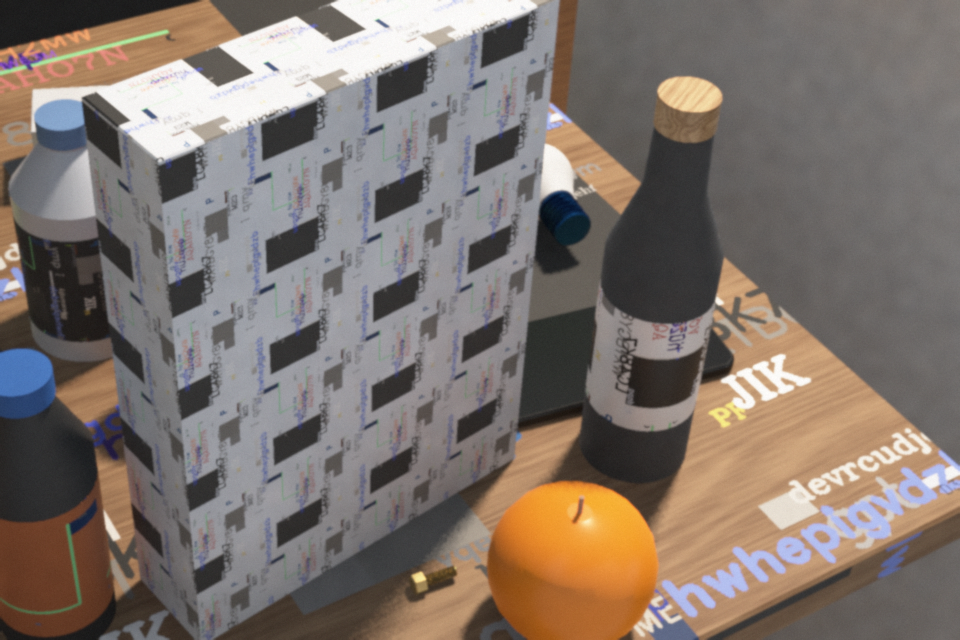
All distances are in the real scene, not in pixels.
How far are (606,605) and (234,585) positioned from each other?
0.584 ft

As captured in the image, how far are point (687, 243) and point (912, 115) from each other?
0.43 m

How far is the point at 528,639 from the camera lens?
78.7cm

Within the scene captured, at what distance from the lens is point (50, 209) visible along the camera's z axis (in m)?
0.87

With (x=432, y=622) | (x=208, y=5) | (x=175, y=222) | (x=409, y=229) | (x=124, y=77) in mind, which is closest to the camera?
(x=175, y=222)

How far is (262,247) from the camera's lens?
0.67 m

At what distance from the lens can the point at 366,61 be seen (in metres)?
0.66

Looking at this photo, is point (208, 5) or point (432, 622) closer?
point (432, 622)

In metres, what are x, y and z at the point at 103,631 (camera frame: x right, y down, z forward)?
(-0.183, 0.151, 0.793)

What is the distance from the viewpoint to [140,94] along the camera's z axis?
2.089ft

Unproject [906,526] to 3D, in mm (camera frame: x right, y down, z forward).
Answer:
(229, 111, 878)

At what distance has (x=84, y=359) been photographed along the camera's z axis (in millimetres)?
938

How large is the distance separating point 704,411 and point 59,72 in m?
0.54

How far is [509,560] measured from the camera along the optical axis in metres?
0.77

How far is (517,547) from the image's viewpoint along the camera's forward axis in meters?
0.77

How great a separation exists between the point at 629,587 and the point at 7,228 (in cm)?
48.9

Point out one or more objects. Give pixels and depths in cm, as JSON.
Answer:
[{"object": "bottle", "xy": [61, 238], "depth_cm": 88.1}]

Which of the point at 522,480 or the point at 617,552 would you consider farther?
the point at 522,480
